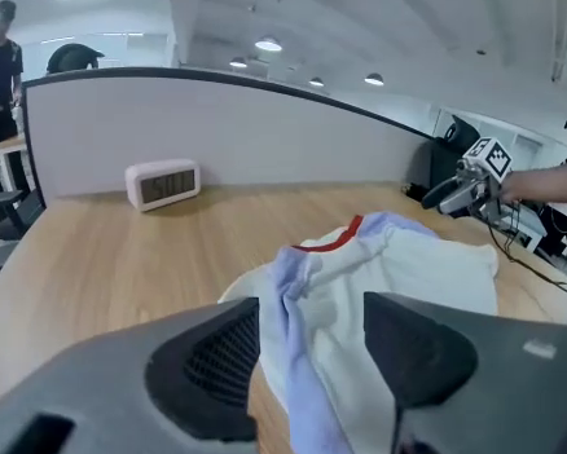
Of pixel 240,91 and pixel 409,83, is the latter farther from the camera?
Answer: Yes.
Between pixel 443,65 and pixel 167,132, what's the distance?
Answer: Approximately 242.4 in.
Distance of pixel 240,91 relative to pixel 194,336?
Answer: Close to 17.4 in.
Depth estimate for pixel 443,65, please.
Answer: It's roughly 113.6 in from the lens.
